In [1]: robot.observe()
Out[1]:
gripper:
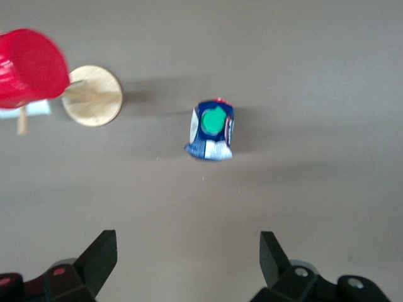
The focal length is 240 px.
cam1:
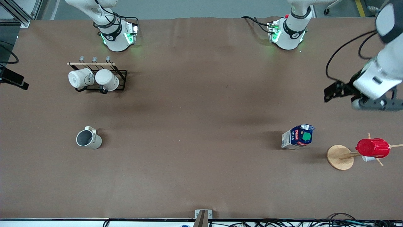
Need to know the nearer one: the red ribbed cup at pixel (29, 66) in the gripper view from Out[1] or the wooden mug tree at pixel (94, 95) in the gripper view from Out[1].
red ribbed cup
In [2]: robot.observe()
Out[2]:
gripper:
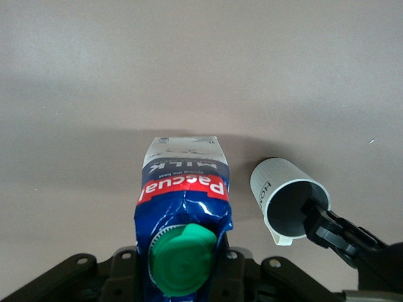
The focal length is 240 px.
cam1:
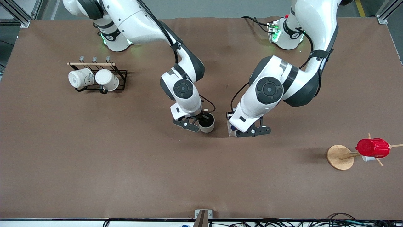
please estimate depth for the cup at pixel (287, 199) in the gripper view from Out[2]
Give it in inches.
12.0
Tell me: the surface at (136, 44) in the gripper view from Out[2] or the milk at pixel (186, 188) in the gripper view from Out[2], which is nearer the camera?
milk at pixel (186, 188) in the gripper view from Out[2]
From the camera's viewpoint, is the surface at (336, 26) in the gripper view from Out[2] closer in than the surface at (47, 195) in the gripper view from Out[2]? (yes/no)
yes
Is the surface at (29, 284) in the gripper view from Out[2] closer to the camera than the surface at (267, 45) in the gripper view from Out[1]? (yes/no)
yes
